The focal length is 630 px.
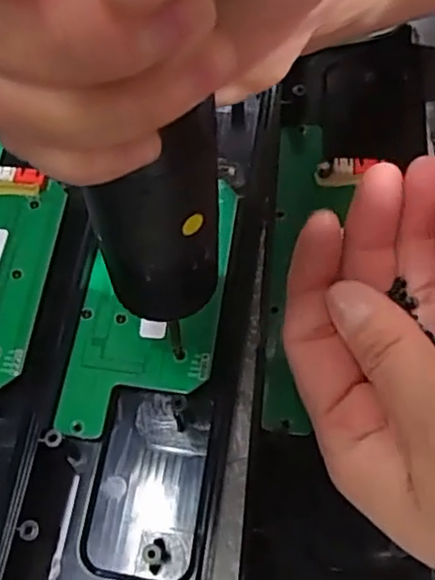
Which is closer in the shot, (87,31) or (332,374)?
(87,31)

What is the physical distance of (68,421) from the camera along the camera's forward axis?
0.230 metres

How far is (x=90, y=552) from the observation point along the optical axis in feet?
0.714

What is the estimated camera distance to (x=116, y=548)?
0.219 meters

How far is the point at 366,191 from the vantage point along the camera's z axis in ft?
0.603

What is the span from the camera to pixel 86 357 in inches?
9.42

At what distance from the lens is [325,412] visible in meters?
0.182

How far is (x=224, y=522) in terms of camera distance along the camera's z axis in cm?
22.7

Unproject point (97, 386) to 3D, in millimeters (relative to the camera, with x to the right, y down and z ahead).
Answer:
(-46, 37, 236)

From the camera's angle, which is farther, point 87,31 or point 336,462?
point 336,462

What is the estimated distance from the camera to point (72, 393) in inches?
9.22

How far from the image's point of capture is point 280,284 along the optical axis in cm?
25.4

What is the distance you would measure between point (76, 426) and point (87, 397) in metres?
0.012

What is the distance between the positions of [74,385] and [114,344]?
0.86 inches

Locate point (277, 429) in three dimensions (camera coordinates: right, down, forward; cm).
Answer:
(2.2, 5.1, 23.0)

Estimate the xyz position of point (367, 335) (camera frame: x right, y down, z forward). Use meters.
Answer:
(0.041, 0.013, 0.177)

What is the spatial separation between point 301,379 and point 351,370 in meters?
0.015

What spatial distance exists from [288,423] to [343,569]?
5.2cm

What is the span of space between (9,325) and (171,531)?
0.328 feet
